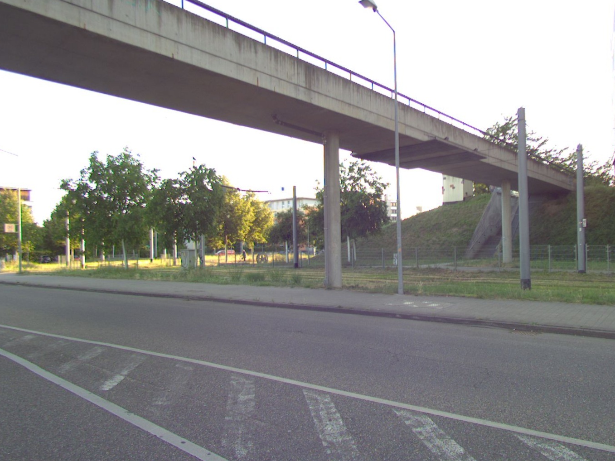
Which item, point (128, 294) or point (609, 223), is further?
point (609, 223)

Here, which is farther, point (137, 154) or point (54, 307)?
point (137, 154)

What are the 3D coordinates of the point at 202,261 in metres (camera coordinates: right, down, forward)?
(-6.52, 1.90, 28.96)

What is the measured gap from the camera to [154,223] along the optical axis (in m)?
24.8

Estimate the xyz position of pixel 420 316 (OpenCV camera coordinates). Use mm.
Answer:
(2598, 1918, 10103)

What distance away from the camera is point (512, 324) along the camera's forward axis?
8718mm

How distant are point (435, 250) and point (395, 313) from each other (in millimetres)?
29593

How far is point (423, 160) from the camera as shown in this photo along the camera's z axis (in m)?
23.4

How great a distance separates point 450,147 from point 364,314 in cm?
1203

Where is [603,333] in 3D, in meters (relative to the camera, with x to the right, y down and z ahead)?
(5.29, 1.78, 7.63)

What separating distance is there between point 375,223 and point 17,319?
83.5ft

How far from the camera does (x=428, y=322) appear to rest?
9.72 m

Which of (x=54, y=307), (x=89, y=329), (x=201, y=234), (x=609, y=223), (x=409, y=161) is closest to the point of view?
(x=89, y=329)

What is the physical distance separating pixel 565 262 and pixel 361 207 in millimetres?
14442

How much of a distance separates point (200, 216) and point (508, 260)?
67.5ft

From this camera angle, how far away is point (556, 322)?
8508 millimetres

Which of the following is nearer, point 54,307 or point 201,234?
point 54,307

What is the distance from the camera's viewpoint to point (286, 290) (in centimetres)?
1661

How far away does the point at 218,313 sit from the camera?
11731 millimetres

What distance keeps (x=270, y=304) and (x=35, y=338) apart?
20.3ft

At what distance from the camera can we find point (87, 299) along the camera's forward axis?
16.2m

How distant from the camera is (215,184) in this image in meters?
24.5

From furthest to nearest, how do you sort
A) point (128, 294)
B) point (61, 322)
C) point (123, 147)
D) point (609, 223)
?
point (609, 223), point (123, 147), point (128, 294), point (61, 322)
